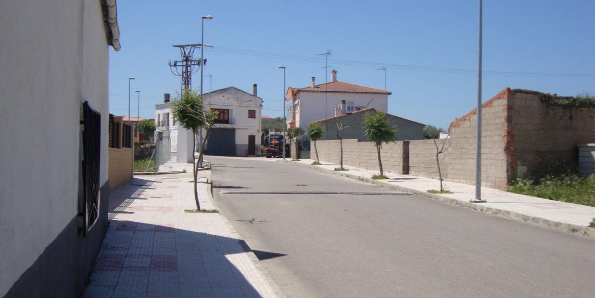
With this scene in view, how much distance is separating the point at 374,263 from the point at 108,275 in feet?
12.6

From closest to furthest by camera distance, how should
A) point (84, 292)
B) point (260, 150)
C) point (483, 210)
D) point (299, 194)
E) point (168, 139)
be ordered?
point (84, 292)
point (483, 210)
point (299, 194)
point (168, 139)
point (260, 150)

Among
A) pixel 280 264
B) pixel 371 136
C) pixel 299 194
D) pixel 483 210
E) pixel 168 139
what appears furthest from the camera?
pixel 168 139

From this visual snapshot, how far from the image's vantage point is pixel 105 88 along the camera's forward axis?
919 cm

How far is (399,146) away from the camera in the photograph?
96.6 feet

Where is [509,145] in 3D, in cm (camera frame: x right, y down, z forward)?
(786, -11, 1919)

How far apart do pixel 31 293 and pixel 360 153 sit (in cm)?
3338

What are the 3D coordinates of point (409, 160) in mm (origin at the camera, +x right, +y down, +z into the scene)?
(6230, 635, 28797)

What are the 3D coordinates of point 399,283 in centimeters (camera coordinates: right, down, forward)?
(133, 176, 676)

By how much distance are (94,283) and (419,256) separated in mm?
4964

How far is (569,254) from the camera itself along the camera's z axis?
8.90 meters

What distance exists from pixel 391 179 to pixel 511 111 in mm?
7938

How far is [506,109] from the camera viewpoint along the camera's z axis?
1942 cm

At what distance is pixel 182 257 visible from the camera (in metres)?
7.85

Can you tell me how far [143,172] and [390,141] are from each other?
1352 cm

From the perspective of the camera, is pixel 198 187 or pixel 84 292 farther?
pixel 198 187

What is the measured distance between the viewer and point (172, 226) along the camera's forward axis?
10.6 meters

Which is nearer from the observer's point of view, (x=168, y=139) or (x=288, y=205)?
(x=288, y=205)

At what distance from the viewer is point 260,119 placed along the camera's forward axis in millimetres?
69750

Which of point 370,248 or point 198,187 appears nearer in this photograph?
point 370,248

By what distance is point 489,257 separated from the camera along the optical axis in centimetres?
847

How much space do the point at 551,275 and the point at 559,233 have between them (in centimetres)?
440

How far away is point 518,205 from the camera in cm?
1512
